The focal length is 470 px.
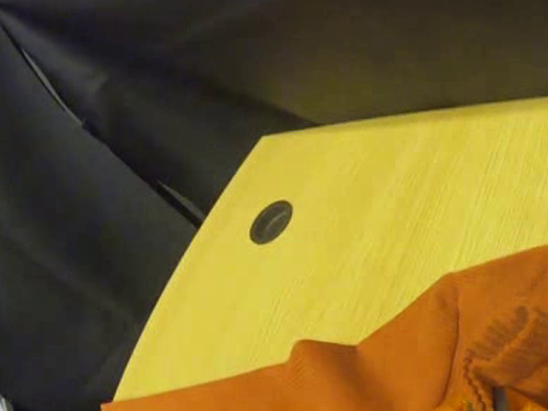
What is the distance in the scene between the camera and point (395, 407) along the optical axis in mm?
239

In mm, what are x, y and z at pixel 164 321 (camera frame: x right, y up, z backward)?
(-138, -145, -513)

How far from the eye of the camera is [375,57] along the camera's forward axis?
0.368 m

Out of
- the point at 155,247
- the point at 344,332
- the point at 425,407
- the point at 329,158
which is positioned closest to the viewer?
the point at 425,407

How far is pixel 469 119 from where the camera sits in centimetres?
37.0

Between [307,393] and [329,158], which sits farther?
[329,158]

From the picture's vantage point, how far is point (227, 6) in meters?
0.370

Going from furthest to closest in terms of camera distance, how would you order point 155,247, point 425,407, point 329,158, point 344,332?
point 155,247 → point 329,158 → point 344,332 → point 425,407

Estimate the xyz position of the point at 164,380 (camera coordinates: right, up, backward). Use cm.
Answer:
(-13.3, -19.8, -44.4)

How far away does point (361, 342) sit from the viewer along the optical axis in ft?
0.966

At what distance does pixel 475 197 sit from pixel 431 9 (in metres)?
0.166

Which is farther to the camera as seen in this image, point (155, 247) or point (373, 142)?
point (155, 247)

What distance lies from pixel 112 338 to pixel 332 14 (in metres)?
0.876

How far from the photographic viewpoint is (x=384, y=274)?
0.330 m

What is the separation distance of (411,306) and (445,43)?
0.228m

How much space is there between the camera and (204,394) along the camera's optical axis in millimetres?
349

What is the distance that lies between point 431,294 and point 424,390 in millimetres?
71

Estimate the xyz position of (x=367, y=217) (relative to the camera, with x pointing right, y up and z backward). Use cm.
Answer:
(7.9, -1.2, -38.0)

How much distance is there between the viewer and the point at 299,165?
0.506 meters

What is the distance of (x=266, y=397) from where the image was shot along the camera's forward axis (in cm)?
30.9

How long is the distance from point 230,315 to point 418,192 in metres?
0.222

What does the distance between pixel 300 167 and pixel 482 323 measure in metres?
0.309

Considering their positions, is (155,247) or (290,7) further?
(155,247)
